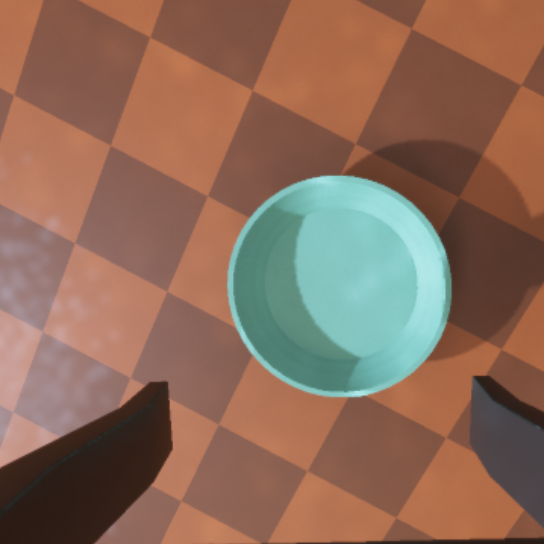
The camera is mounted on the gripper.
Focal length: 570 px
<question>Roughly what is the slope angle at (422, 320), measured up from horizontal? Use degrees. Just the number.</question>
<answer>46</answer>
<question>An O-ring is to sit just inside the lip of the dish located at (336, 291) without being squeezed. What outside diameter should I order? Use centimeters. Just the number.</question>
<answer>7.2</answer>
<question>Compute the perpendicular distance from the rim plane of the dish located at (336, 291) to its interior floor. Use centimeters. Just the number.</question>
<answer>1.0</answer>
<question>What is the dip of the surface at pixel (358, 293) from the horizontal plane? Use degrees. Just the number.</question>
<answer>0</answer>
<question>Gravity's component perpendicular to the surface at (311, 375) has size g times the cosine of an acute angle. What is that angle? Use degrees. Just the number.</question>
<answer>49</answer>
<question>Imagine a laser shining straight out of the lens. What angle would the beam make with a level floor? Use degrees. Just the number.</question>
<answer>74</answer>
